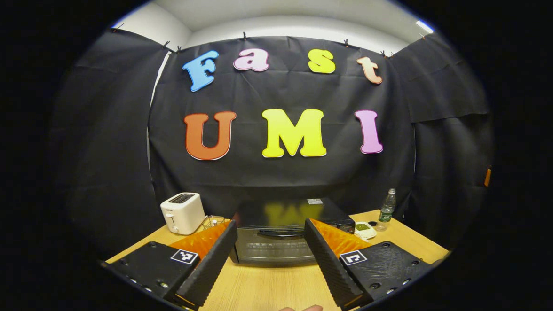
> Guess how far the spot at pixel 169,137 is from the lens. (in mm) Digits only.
678
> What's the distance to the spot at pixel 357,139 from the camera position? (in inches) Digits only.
29.5
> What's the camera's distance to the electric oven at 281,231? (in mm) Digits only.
287
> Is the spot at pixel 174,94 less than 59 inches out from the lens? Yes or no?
yes
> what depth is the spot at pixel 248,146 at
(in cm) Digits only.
74.7
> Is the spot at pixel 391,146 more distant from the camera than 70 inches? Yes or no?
no
